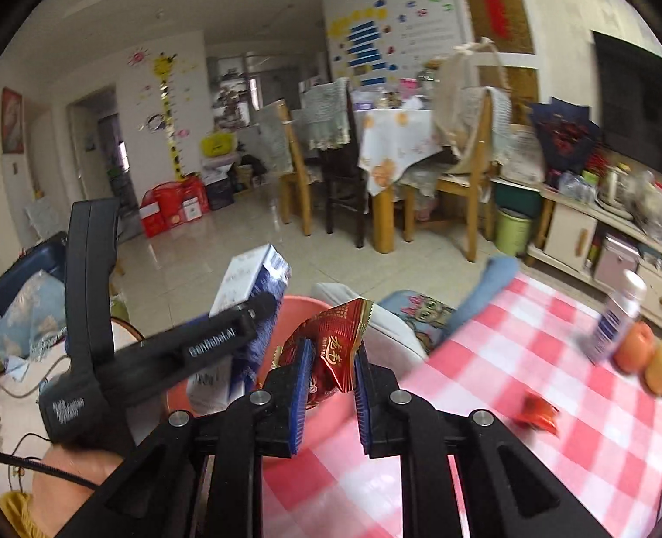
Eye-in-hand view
Can you see the table? Answer yes or no. -> yes
